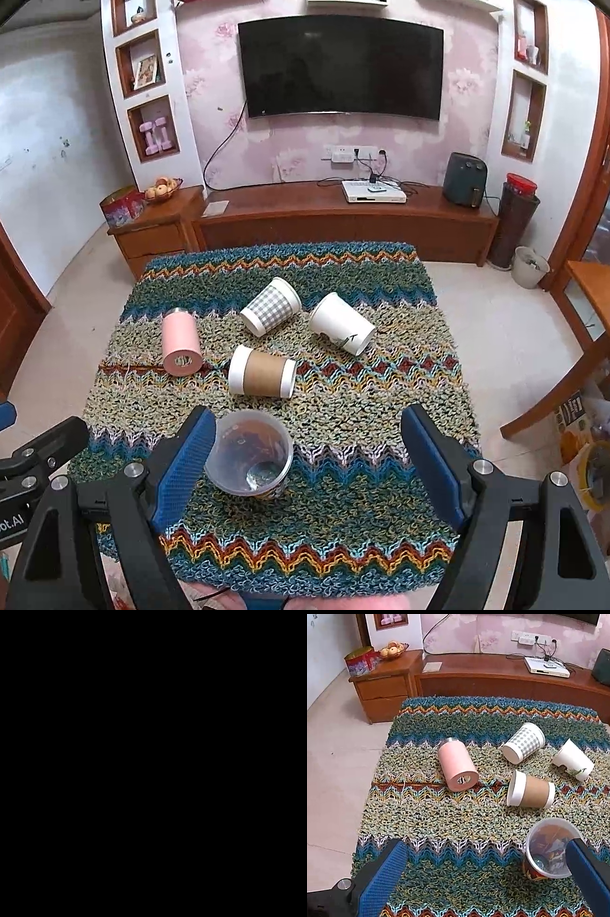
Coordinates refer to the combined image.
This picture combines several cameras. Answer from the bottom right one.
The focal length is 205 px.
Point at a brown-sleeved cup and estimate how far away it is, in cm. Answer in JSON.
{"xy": [530, 790], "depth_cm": 37.0}
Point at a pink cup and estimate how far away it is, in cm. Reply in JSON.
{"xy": [458, 769], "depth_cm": 38.4}
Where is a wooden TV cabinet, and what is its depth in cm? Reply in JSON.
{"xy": [517, 681], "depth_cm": 132.3}
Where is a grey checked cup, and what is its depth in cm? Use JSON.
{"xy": [523, 743], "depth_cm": 43.7}
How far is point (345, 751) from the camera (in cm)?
131.2
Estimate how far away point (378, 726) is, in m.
1.461
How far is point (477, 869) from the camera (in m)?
0.347
